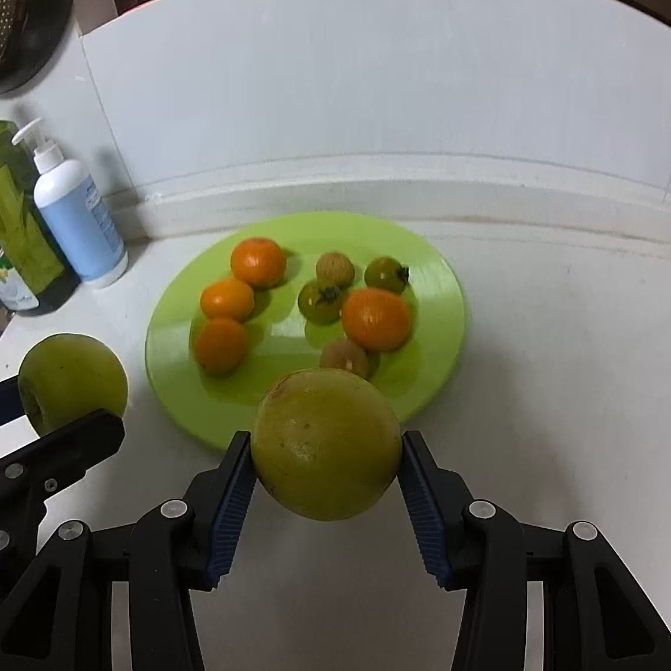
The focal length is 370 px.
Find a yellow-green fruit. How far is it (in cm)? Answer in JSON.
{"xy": [326, 437], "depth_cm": 9.5}
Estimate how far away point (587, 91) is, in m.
0.20
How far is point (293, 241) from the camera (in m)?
0.30
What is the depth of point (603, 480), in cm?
15.6
